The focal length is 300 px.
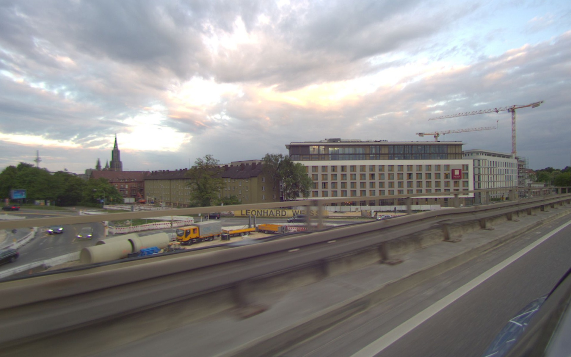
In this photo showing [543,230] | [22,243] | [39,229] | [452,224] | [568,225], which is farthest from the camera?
[39,229]

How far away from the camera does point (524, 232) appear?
782 cm

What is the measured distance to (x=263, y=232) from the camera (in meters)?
54.2

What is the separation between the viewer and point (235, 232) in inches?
1958

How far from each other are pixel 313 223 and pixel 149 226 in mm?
31633

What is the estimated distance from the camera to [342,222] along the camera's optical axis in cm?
6773

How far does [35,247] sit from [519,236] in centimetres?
5422

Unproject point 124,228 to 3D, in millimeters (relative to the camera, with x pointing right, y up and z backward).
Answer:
(-27840, -9088, -52345)

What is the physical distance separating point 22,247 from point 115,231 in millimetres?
12604

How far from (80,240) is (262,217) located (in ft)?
128

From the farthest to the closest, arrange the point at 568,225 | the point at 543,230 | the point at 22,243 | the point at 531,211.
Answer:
1. the point at 22,243
2. the point at 531,211
3. the point at 568,225
4. the point at 543,230

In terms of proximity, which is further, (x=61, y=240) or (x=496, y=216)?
(x=61, y=240)

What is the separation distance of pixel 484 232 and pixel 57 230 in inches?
2470

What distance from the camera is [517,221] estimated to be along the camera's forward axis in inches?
343

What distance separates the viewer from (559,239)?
7144 mm

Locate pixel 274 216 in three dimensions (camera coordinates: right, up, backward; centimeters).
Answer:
(-181, -1026, -7578)

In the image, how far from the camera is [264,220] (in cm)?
7027

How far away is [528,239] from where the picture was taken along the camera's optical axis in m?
7.25

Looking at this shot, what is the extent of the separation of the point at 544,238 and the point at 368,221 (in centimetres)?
6358

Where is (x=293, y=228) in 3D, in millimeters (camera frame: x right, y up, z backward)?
(2235, -9360, -53898)

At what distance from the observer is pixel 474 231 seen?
23.5 feet

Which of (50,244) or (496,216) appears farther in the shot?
(50,244)

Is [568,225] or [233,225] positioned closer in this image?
[568,225]
